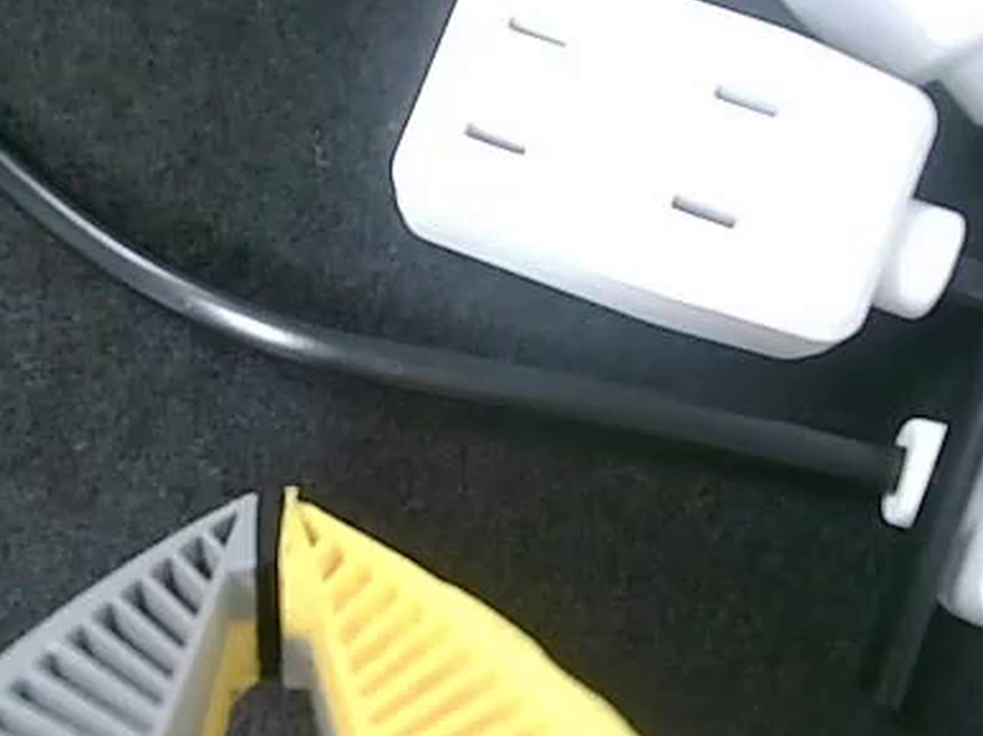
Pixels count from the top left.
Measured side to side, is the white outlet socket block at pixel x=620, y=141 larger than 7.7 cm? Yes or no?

No.

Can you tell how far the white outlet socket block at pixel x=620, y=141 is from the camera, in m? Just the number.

0.117

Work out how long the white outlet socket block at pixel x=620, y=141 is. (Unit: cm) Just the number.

5.7

